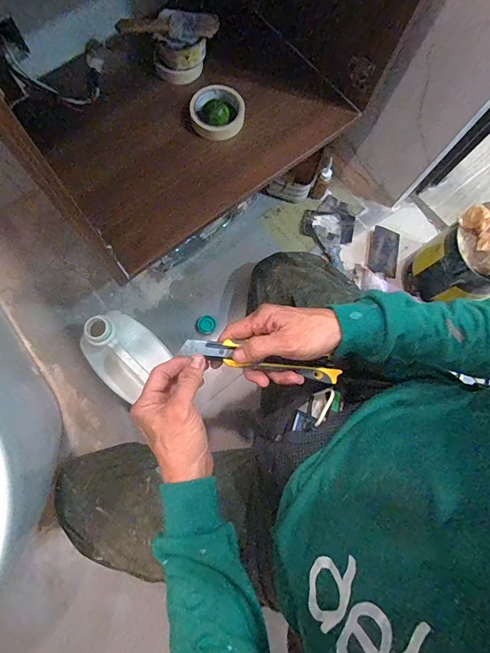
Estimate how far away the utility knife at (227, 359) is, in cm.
40.7
